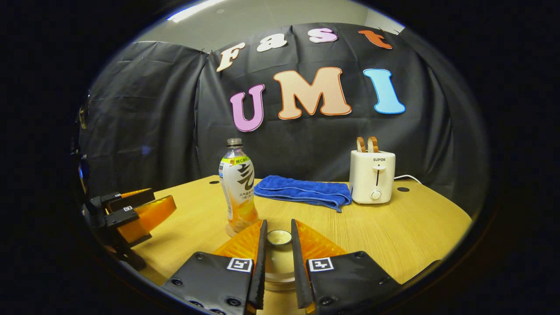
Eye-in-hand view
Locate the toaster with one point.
(x=372, y=177)
